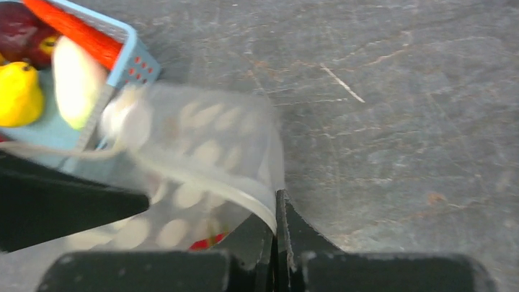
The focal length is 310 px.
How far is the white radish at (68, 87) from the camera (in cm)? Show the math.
True size ≈ 7.4 cm
Edge pixels: (58, 110), (86, 52)
Size in the image = sqrt((86 - 58)^2 + (110 - 52)^2) = 64 px
Distance from the camera = focal length * true size / size in the image = 310 * 7.4 / 64 = 35.8 cm
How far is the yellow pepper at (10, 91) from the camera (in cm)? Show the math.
True size ≈ 7.4 cm
Edge pixels: (10, 63), (10, 126)
Size in the image = 126 - 63 = 63 px
Distance from the camera = focal length * true size / size in the image = 310 * 7.4 / 63 = 36.4 cm
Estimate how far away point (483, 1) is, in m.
0.368
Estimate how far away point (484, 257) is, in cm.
32.9
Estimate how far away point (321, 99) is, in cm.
37.1
